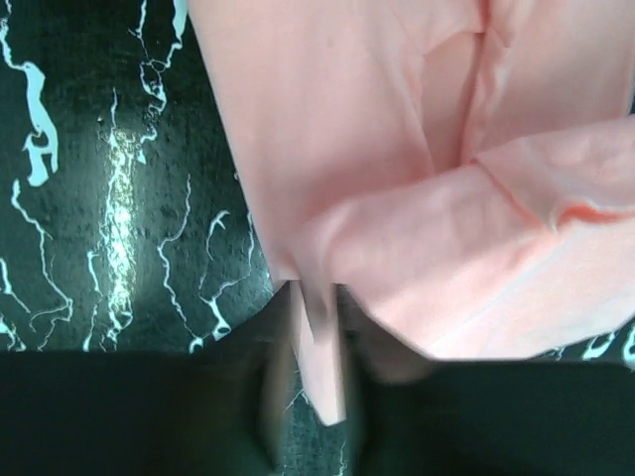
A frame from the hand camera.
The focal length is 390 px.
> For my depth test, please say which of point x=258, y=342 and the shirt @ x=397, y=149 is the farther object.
Of point x=258, y=342 and the shirt @ x=397, y=149, the more remote from the camera is the shirt @ x=397, y=149.
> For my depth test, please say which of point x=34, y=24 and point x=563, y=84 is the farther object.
Of point x=34, y=24 and point x=563, y=84, the more remote from the camera is point x=563, y=84.
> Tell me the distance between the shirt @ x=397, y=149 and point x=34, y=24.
The shirt @ x=397, y=149 and point x=34, y=24 sit about 16.7 centimetres from each other.
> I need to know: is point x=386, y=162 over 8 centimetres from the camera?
yes
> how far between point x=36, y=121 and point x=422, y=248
A straight line from point x=36, y=121 to point x=422, y=248 would be 18.0 centimetres long.
